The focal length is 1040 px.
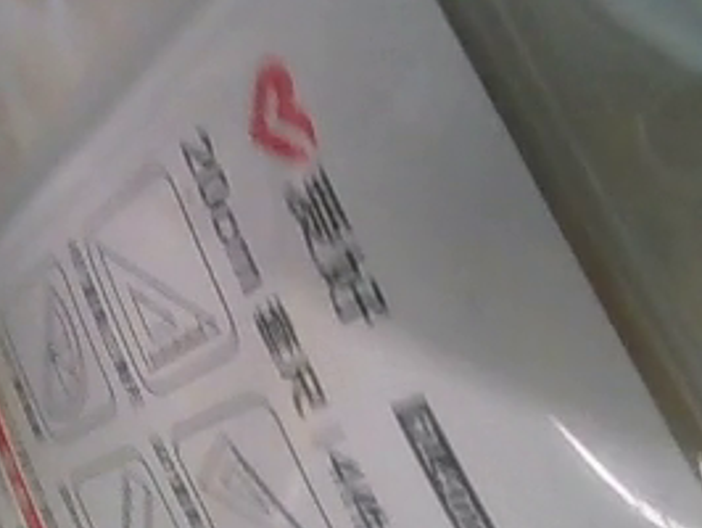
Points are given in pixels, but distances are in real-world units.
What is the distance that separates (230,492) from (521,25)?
76mm

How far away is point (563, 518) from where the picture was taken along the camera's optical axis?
0.318 feet

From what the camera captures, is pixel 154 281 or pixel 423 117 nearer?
pixel 423 117

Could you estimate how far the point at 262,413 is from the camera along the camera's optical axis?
0.126 m

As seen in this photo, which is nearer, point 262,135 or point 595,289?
point 595,289

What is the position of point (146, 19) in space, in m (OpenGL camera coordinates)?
(-0.025, 0.030, -0.125)

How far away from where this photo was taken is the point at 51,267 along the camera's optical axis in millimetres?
156

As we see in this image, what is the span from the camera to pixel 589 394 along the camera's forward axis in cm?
9.1

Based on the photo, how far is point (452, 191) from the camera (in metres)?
0.095

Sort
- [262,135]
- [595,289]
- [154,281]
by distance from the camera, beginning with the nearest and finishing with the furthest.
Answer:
[595,289] → [262,135] → [154,281]

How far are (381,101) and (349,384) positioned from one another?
3.1 centimetres

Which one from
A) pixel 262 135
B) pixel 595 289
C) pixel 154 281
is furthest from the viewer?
pixel 154 281

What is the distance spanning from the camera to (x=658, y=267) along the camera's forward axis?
86mm

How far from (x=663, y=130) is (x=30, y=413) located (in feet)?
0.413

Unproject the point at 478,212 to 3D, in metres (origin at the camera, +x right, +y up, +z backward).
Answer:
(0.011, 0.004, -0.093)

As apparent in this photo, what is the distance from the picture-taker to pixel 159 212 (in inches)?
5.09

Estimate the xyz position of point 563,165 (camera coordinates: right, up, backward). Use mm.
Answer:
(17, 8, -89)

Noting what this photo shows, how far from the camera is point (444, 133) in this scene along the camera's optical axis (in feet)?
0.308

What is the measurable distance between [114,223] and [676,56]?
8.1cm

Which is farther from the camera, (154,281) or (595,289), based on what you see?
(154,281)

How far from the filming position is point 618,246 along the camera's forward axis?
0.088 m
